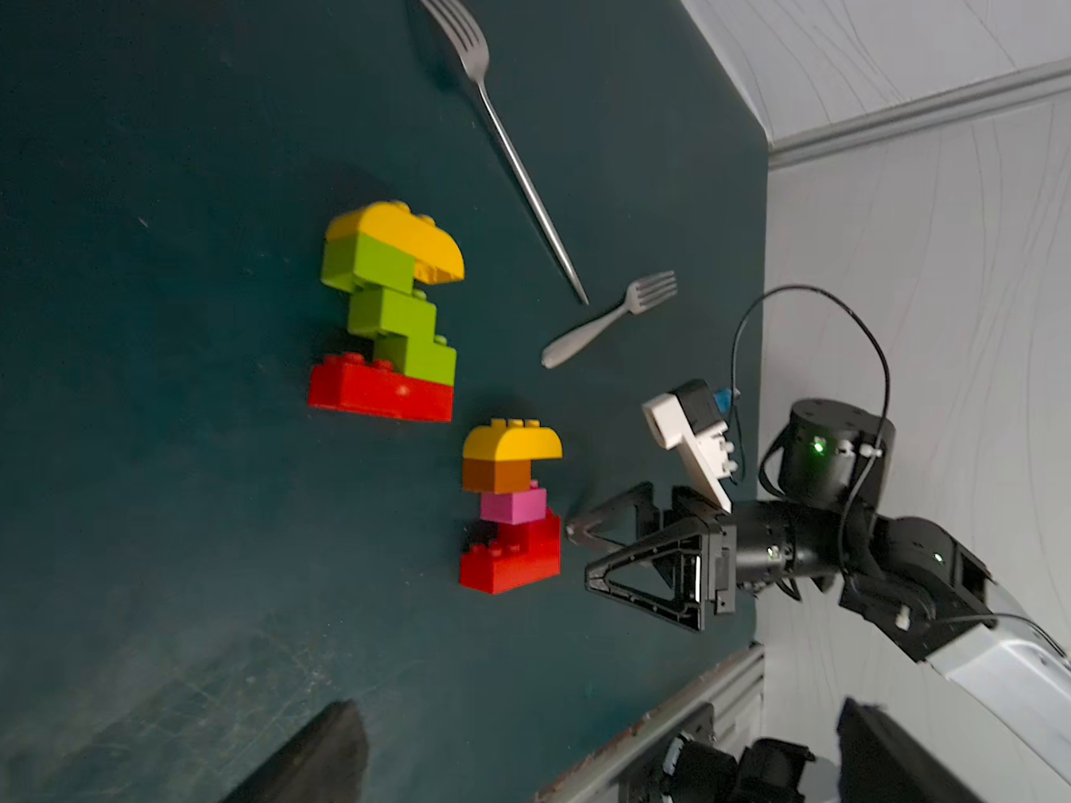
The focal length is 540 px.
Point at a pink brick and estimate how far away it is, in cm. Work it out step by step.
Pixel: (506, 507)
Opposite edges: (480, 513), (546, 497)
Apparent span = sqrt((546 - 480)^2 + (513 - 497)^2) = 68 px
True span ≈ 4.4 cm
Depth = focal length * true span / apparent span = 540 * 4.4 / 68 = 34.9 cm
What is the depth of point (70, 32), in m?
0.194
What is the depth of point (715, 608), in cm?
34.3
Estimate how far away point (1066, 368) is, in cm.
65.1
